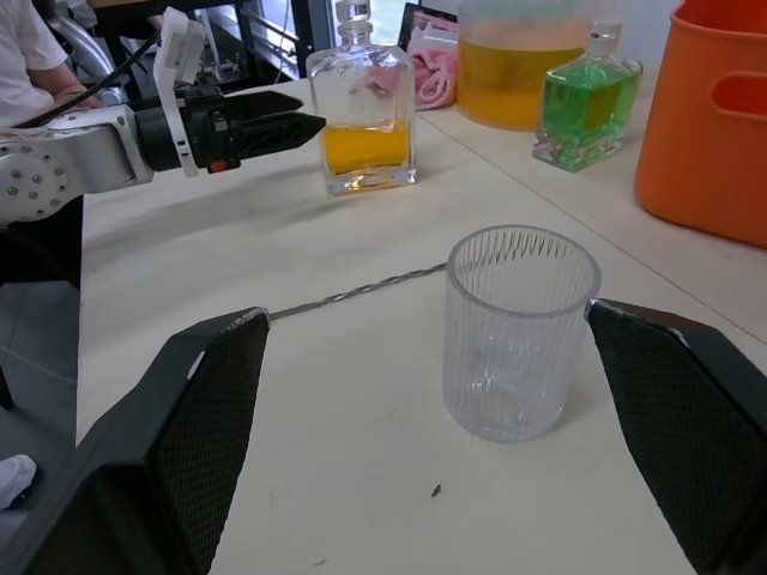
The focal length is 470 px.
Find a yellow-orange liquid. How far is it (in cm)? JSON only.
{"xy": [355, 149], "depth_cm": 42.8}
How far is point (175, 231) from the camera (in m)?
0.414
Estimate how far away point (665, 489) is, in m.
0.077
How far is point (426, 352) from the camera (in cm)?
29.9
